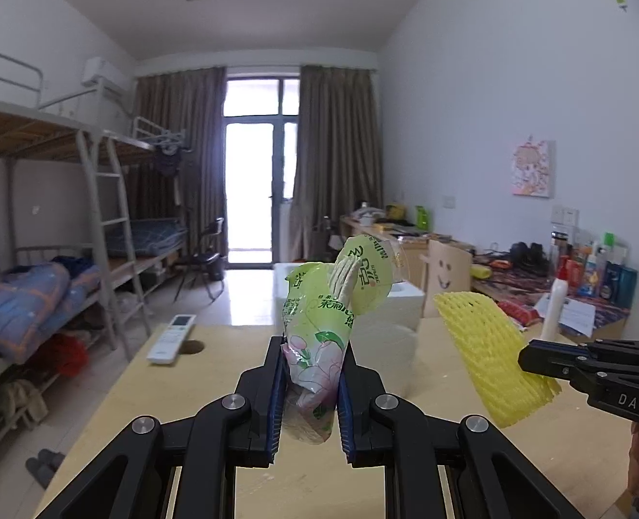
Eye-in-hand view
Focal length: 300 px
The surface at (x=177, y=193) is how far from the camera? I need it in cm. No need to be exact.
Depth: 301 cm.

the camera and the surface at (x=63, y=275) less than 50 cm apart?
No.

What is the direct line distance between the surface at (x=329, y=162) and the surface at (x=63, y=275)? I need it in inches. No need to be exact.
124 in

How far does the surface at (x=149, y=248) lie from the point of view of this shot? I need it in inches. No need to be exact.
Roughly 103 in.

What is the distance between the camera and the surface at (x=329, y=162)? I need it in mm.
Approximately 3610 mm.

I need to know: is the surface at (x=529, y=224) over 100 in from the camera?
No.

